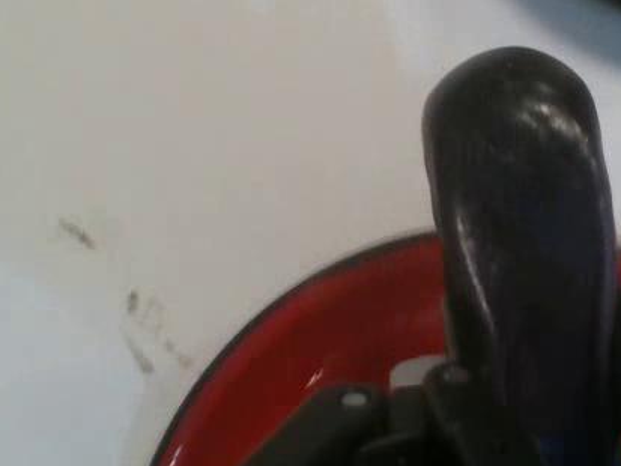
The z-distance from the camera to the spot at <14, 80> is 37 centimetres.
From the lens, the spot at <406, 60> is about 34 centimetres away.
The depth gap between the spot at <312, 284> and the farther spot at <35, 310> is 5 centimetres.
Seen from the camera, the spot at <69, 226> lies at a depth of 36 centimetres.
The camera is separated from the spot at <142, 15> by 36 centimetres.
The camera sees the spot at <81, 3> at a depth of 36 centimetres.
